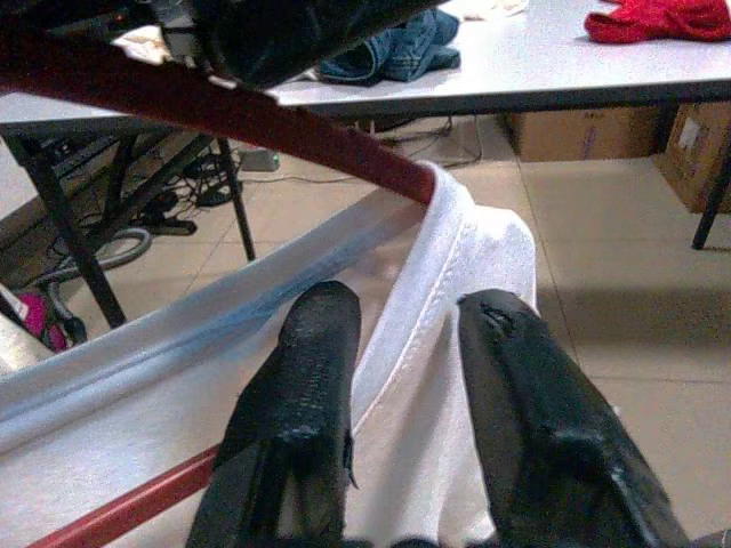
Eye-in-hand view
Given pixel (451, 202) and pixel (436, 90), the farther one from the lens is pixel (436, 90).
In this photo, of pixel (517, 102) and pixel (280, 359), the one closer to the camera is pixel (280, 359).
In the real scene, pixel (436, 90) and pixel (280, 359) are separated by 495 mm, point to point.
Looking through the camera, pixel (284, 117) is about 77 mm away.
